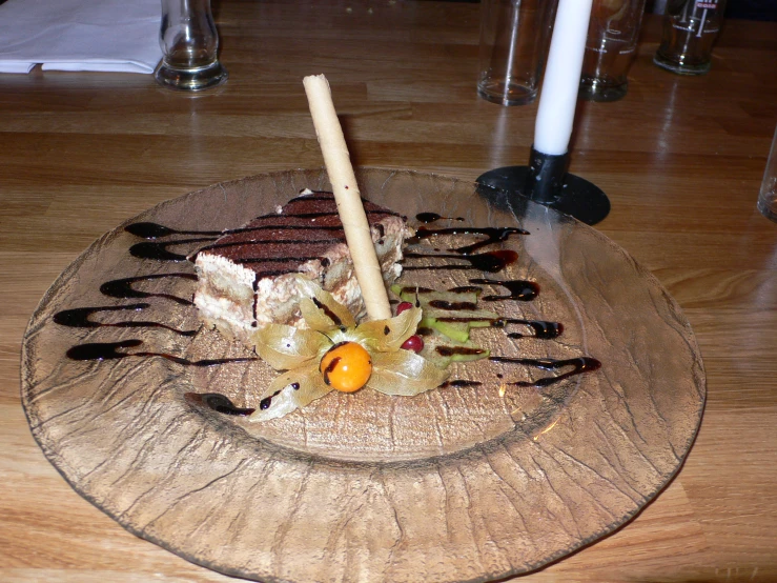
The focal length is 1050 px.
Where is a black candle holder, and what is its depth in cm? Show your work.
Position in the image: (551, 186)
Endpoints: (482, 174), (609, 205)
Apparent span = sqrt((609 - 482)^2 + (205 - 174)^2) = 131 px
Real span: about 7.1 cm
Distance = focal length * real span / apparent span = 1050 * 7.1 / 131 = 56.9 cm
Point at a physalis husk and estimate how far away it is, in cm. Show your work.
Position in the image: (334, 335)
Endpoints: (261, 356), (444, 370)
Apparent span = sqrt((444 - 261)^2 + (370 - 356)^2) = 184 px
Real span: about 7.6 cm
Distance = focal length * real span / apparent span = 1050 * 7.6 / 184 = 43.4 cm
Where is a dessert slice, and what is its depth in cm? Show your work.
Position in the image: (285, 256)
Endpoints: (195, 298), (403, 222)
Apparent span = sqrt((403 - 195)^2 + (298 - 222)^2) = 221 px
Real span: about 9.7 cm
Distance = focal length * real span / apparent span = 1050 * 9.7 / 221 = 46.1 cm
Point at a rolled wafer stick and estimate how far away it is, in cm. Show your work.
Position in the image: (347, 197)
Endpoints: (313, 75), (381, 319)
Apparent span = sqrt((381 - 313)^2 + (319 - 75)^2) = 253 px
Real span: about 11.0 cm
Distance = focal length * real span / apparent span = 1050 * 11.0 / 253 = 45.7 cm
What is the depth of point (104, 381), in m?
0.408
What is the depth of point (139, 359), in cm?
42.5
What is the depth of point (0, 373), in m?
0.437
